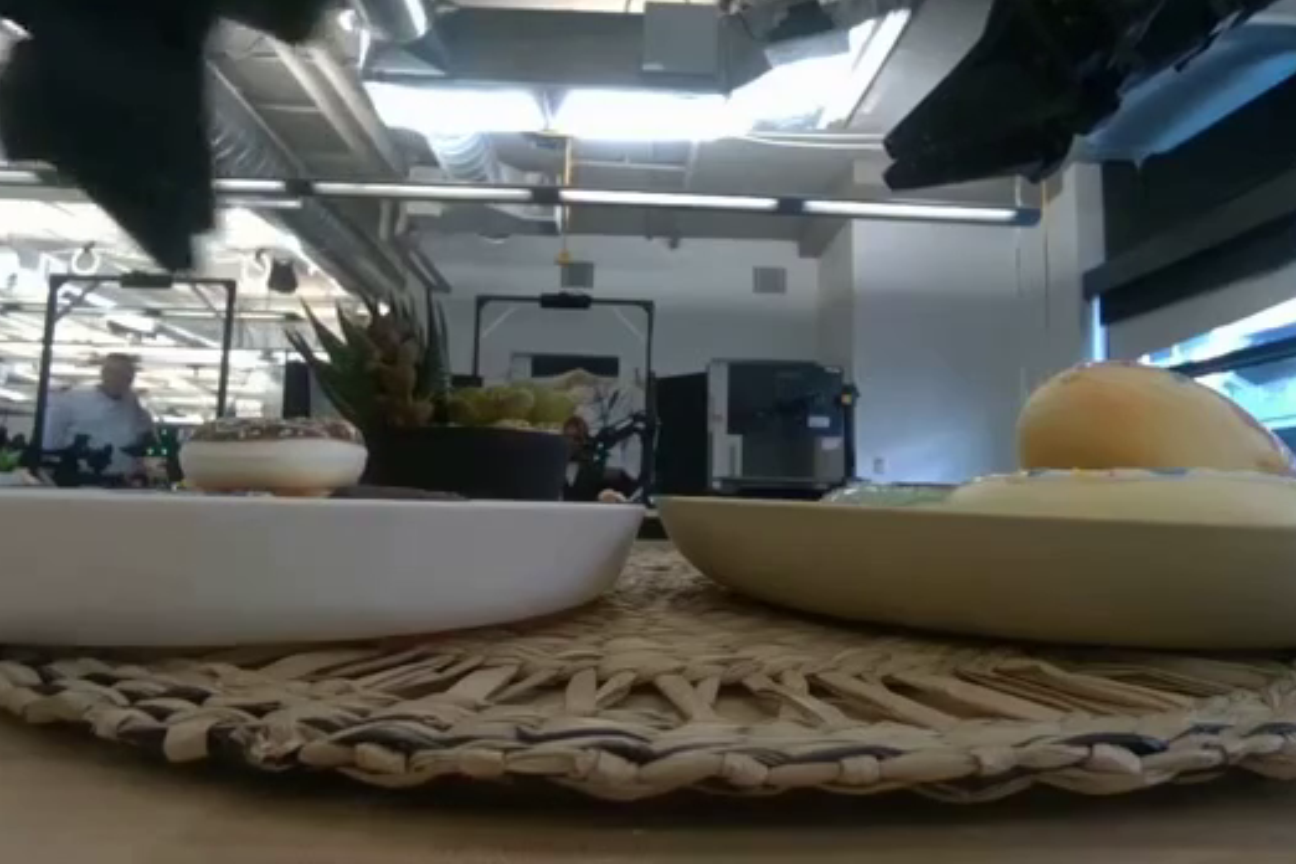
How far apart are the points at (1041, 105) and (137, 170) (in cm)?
33.4
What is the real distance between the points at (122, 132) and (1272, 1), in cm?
44.7
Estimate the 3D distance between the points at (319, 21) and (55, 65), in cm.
10.8
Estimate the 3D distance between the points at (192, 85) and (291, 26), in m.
0.090
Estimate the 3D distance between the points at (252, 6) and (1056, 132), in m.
0.385
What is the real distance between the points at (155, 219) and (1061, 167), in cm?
42.9
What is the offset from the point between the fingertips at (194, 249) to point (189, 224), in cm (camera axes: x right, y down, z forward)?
0.7, -0.4, -1.6
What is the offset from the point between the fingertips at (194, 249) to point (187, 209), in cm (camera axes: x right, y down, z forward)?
0.7, -0.8, -1.7
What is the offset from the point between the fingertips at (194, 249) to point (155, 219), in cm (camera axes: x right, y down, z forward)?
-1.7, -1.1, 0.8
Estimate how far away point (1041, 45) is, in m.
0.327
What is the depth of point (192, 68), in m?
0.236
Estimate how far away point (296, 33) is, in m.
0.311
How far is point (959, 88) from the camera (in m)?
0.354
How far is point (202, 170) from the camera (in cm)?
24.0
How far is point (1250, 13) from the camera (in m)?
0.350
